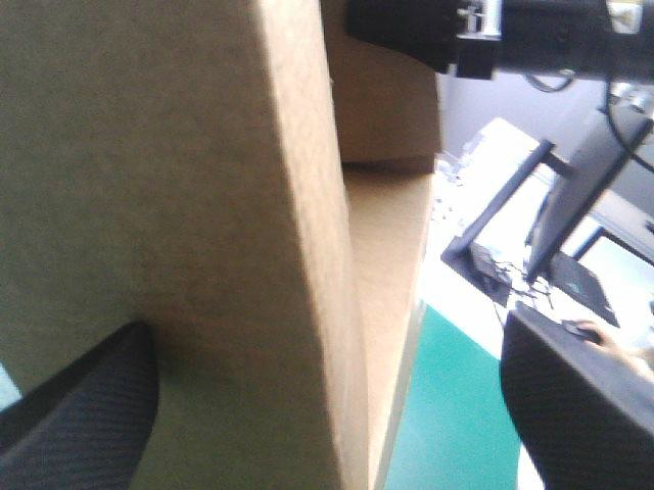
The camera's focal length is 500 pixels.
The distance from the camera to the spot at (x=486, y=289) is one hundred twenty-eight centimetres.
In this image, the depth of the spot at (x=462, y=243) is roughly one hundred thirty-seven centimetres.
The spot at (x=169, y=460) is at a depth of fourteen centimetres.
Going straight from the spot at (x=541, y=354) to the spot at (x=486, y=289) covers one hundred twenty-five centimetres.
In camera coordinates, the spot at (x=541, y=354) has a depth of ten centimetres.
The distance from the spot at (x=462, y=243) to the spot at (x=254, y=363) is one hundred thirty-one centimetres.
